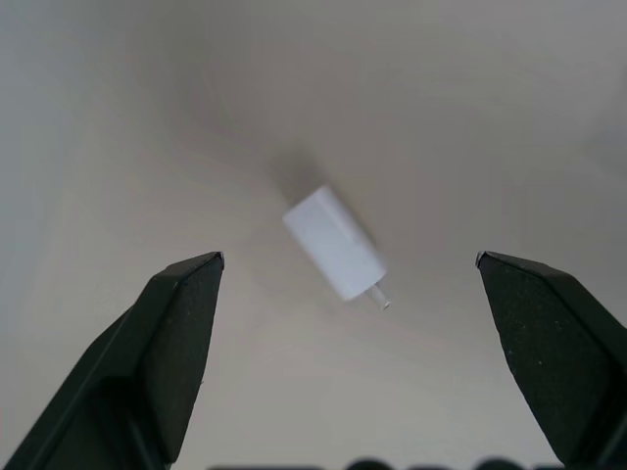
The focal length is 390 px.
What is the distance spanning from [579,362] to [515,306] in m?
0.021

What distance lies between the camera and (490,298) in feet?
0.321

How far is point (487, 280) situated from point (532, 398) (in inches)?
1.21

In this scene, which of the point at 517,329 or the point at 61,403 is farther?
the point at 517,329

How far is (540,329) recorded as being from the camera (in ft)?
0.247

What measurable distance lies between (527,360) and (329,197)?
0.297 ft

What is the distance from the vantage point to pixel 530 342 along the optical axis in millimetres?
79

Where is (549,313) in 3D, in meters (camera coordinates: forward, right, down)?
(0.072, 0.044, 0.014)

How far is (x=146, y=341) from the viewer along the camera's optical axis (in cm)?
6.1

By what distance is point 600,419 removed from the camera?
60 mm

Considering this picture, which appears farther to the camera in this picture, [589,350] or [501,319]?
[501,319]

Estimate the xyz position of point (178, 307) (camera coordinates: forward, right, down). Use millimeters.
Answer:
(70, -25, 13)

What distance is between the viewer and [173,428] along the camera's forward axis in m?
0.069

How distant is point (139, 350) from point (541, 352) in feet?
0.241

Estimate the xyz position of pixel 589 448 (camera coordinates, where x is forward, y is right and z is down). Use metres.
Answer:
(0.063, 0.045, 0.035)

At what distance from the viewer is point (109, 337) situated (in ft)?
0.207

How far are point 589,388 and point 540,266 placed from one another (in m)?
0.027

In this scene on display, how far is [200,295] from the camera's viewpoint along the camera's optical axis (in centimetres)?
8.4

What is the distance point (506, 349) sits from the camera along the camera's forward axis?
89 millimetres
